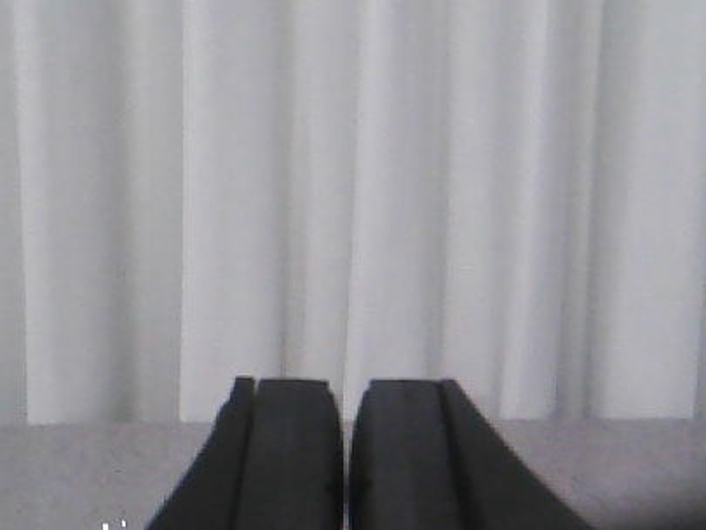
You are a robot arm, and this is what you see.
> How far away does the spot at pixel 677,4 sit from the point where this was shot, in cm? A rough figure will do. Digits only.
73
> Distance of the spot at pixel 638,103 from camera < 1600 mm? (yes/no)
Yes
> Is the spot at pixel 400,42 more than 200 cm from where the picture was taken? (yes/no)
No
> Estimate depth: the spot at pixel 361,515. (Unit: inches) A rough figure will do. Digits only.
4
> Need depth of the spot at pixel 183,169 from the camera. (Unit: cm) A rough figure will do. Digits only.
75
